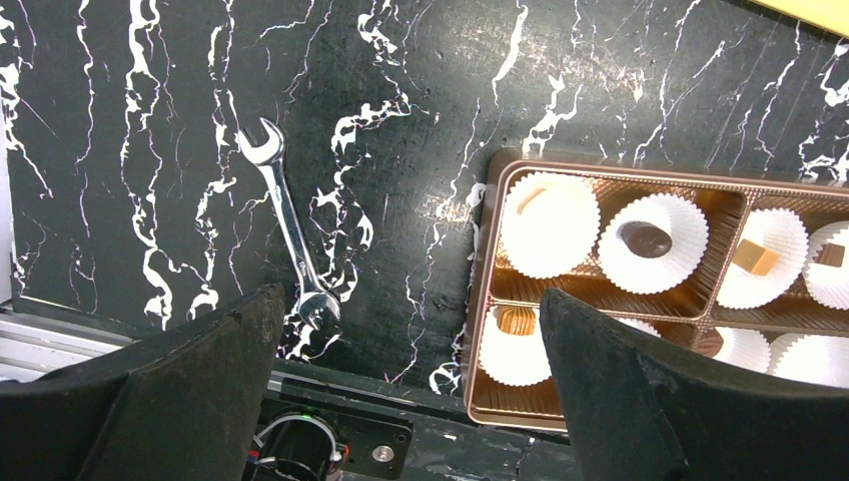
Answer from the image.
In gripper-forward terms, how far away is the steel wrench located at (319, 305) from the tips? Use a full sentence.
The along-axis distance from the fingertips to the steel wrench located at (319, 305) works out to 4.4 inches.

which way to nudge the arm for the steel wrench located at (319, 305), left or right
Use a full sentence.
Measured against the claw, the steel wrench located at (319, 305) lies left.

